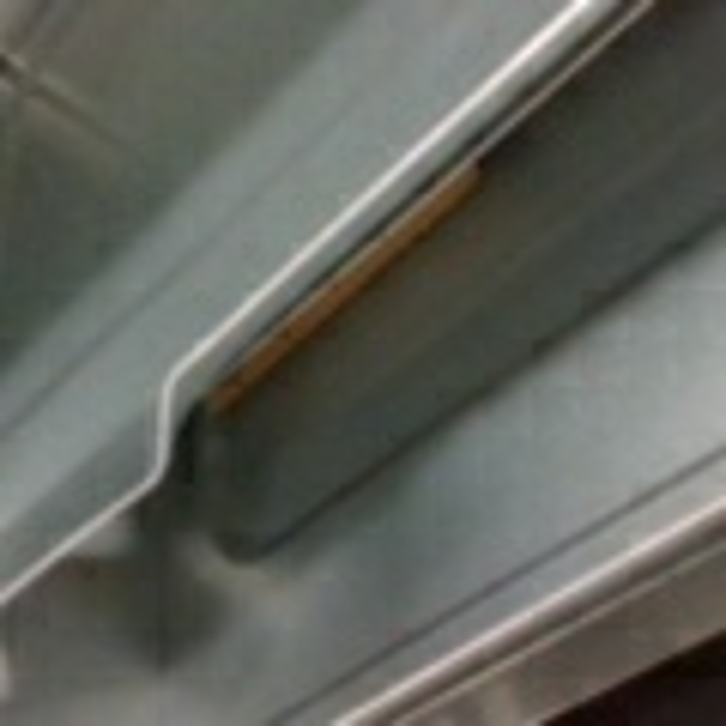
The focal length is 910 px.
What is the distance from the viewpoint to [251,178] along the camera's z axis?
0.442 ft

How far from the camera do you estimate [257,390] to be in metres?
0.221

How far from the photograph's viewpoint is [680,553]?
0.129 m

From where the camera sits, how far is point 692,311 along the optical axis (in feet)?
0.474

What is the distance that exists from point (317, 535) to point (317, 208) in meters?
0.086

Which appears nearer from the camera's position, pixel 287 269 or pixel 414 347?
pixel 287 269

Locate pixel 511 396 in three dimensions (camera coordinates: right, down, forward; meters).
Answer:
(0.021, 0.001, 0.163)

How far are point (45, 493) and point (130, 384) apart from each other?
0.072 ft

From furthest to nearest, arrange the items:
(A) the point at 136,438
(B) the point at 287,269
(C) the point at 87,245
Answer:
(C) the point at 87,245
(A) the point at 136,438
(B) the point at 287,269

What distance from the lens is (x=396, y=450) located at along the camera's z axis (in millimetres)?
179

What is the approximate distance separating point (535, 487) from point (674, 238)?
47 millimetres

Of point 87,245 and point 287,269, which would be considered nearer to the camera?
point 287,269

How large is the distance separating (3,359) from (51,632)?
0.055m

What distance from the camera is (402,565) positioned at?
0.164m

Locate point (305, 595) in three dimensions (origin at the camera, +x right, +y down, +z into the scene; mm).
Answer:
(-17, 40, 179)

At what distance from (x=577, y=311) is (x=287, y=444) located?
7.5 centimetres

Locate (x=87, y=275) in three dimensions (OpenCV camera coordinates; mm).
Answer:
(-54, -21, 163)

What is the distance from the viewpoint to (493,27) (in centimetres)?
10.6

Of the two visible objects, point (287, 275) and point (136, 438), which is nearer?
point (287, 275)

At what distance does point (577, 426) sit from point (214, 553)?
94 millimetres

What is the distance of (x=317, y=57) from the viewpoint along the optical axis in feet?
0.444

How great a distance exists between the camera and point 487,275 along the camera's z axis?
7.16 inches

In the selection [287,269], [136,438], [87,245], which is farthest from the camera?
[87,245]
